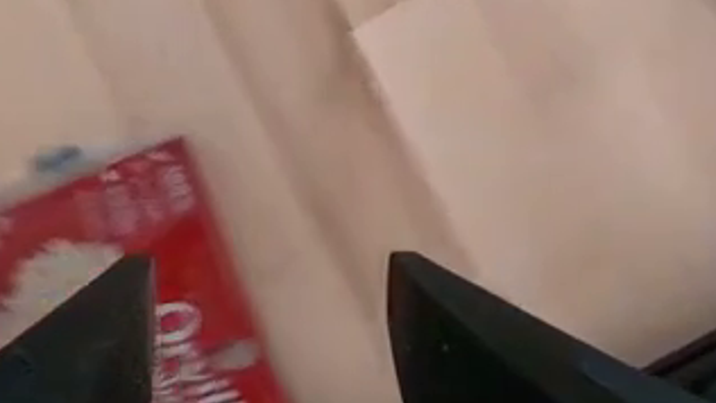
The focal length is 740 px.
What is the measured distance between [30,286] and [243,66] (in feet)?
0.370

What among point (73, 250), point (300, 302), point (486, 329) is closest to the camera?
point (486, 329)

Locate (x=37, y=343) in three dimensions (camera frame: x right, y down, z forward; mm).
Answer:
(-32, 15, 71)

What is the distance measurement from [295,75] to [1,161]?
0.116 metres

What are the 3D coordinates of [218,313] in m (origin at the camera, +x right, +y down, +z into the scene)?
(-0.050, 0.040, 0.262)

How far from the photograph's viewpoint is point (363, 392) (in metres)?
0.286

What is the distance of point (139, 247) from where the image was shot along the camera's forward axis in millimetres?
256

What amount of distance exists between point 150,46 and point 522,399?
22.7 centimetres

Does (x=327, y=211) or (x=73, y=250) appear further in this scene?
(x=327, y=211)

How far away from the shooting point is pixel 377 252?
286mm

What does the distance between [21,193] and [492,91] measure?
0.599 feet

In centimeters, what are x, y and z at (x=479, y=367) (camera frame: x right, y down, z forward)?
(1.2, 1.8, 8.3)

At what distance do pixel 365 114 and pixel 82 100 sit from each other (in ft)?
0.353

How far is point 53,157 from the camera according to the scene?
261 millimetres

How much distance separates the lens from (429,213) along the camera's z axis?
0.949ft

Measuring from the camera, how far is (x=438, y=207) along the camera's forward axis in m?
0.290

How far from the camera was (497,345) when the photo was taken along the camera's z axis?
0.266 feet

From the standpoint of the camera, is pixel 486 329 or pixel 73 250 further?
pixel 73 250

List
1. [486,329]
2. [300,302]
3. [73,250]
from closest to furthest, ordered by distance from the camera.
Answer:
[486,329] → [73,250] → [300,302]

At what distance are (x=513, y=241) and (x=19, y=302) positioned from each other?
184 millimetres

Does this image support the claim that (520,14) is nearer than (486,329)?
No

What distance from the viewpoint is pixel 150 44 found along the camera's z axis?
0.268 m

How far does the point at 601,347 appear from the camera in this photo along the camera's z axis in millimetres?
303
